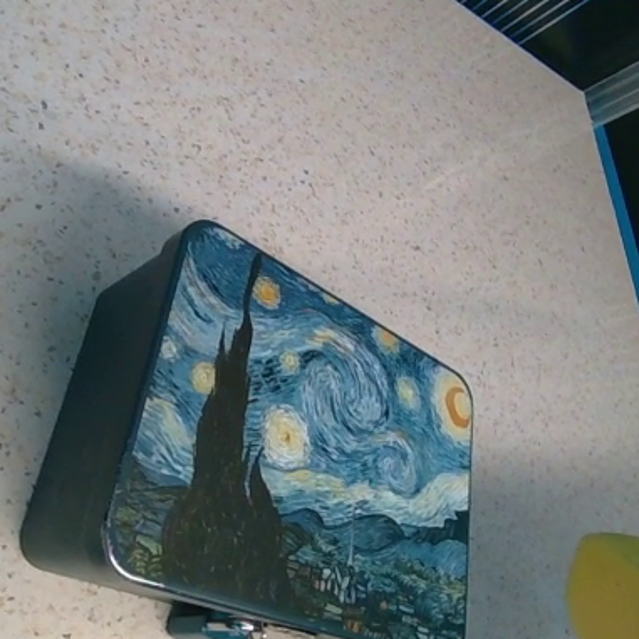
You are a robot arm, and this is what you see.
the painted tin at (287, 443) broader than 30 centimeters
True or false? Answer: false
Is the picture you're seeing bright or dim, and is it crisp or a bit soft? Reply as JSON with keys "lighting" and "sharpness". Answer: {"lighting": "dim", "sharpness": "a bit soft"}
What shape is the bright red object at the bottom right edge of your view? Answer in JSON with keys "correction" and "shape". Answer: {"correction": "The object at the bottom right edge is yellow, not red", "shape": "rounded, though only part of it is in view"}
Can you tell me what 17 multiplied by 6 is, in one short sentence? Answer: 17 multiplied by 6 is 102.
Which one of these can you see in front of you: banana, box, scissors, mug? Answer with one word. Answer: Box
